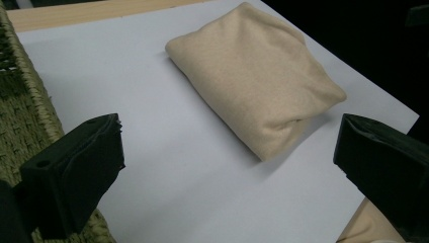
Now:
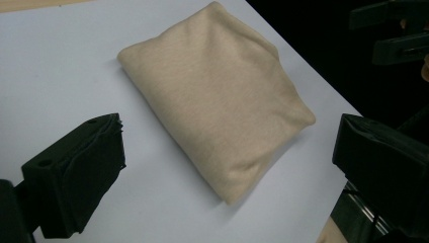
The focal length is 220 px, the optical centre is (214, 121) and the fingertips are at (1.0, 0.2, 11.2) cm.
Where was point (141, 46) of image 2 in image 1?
[184, 37]
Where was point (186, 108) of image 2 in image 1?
[223, 79]
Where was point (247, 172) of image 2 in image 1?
[280, 131]
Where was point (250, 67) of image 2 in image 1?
[278, 50]
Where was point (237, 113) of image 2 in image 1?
[268, 84]
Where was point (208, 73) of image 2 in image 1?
[241, 54]
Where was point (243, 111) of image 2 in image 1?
[273, 83]
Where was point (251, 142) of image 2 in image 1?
[282, 105]
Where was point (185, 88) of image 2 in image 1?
[222, 65]
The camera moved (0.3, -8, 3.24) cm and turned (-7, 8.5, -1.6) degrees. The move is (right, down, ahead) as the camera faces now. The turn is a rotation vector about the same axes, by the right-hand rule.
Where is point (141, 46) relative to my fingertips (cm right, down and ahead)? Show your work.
Same point in image 1: (184, 37)
Lens distortion: small
With the camera's turn undone = (184, 37) rotated by (7, -8.5, 1.6) degrees = (150, 0)
Shift in y = 0 - 46 = -46 px
Pixels from centre = 0 - 121 = -121 px
Depth = (focal length * move down - pixels from centre * move ahead) / shift = (220 * (-8) - (-121) * 3.24) / (-46) = (-1760 - (-392.04)) / (-46) = -1367.96 / (-46) = 29.7 cm
Right of the camera ≈ -10.0 cm
Down from the camera ≈ -10.3 cm
Offset = (right, down, depth) - fingertips = (-10.0, -10.3, 29.7) - (1.0, 0.2, 11.2) = (-11.0, -10.5, 18.5) cm
Is that point where the fingertips would close? no
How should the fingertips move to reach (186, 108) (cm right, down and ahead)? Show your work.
Same point in image 1: (223, 79)
Lens distortion: small
With the camera's turn undone = (223, 79) rotated by (7, -8.5, 1.6) degrees = (192, 50)
Shift in y = 50 - 108 = -58 px
Pixels from centre = 50 - 121 = -71 px
Depth = (focal length * move down - pixels from centre * move ahead) / shift = (220 * (-8) - (-71) * 3.24) / (-58) = (-1760 - (-230.04)) / (-58) = -1529.96 / (-58) = 26.4 cm
Right of the camera = (x - centre x) * depth / focal length = (186 - 214) * 26.4 / 220 = -3.4 cm
Down from the camera = (y - centre y) * depth / focal length = (108 - 121) * 26.4 / 220 = -1.6 cm
Offset = (right, down, depth) - fingertips = (-3.4, -1.6, 26.4) - (1.0, 0.2, 11.2) = (-4.4, -1.8, 15.2) cm
Is that point where the fingertips would close? no
